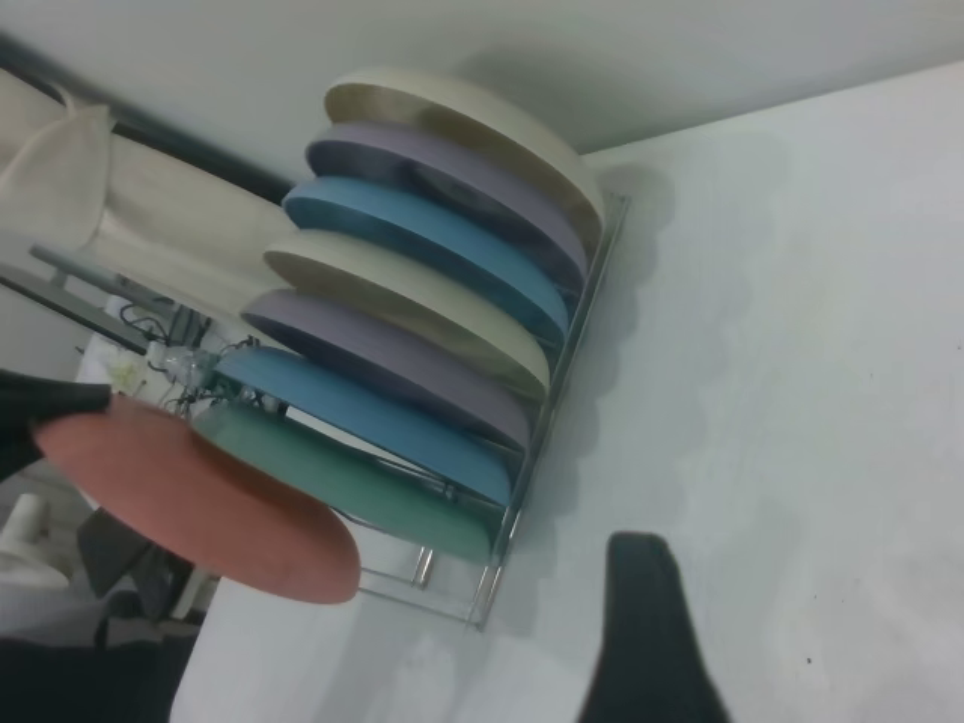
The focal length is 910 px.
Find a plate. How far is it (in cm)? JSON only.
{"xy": [454, 109], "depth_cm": 49.2}
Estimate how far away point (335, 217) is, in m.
0.501
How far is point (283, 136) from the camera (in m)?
0.849
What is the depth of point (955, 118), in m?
0.423
